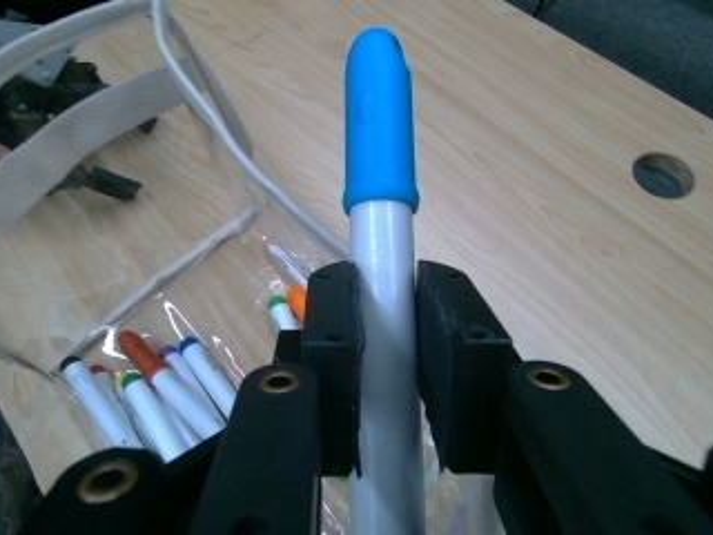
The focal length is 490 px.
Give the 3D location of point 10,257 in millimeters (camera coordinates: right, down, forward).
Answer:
(-288, -8, 392)

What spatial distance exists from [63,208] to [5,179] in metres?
0.200

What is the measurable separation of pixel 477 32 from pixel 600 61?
12.3cm

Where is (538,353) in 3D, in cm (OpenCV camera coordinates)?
(12.8, 6.1, 34.5)

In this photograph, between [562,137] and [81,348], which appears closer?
[81,348]

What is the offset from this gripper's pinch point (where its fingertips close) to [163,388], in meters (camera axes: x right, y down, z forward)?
(-0.135, 0.075, 0.210)

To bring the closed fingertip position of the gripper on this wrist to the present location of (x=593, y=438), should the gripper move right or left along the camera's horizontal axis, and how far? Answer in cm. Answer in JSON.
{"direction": "right", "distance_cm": 2.2}

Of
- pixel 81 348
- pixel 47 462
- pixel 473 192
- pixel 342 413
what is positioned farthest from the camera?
pixel 473 192

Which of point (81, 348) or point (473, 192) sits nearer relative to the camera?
point (81, 348)

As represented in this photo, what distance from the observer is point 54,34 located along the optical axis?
22.0cm

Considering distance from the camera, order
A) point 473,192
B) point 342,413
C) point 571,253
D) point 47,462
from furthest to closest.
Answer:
point 473,192 > point 571,253 > point 47,462 > point 342,413

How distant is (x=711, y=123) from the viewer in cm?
43.9

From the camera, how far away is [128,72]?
0.492 metres

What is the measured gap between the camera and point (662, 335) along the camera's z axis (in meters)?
0.349

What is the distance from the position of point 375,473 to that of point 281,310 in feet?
0.882

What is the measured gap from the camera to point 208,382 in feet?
1.065

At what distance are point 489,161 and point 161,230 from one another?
0.287m

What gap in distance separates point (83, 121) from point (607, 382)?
0.364 meters

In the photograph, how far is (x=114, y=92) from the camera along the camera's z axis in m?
0.255

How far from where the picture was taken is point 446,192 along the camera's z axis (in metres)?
0.411

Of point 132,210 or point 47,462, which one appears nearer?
point 47,462

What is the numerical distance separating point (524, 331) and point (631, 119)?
0.782 ft

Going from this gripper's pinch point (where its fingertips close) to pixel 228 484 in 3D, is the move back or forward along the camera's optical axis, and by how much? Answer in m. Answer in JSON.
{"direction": "back", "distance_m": 0.063}

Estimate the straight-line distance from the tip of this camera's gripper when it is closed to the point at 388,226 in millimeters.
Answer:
19

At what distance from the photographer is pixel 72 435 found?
1.063 ft

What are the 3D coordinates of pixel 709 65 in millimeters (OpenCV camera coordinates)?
(1007, -576, 1402)

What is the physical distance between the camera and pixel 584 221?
395mm
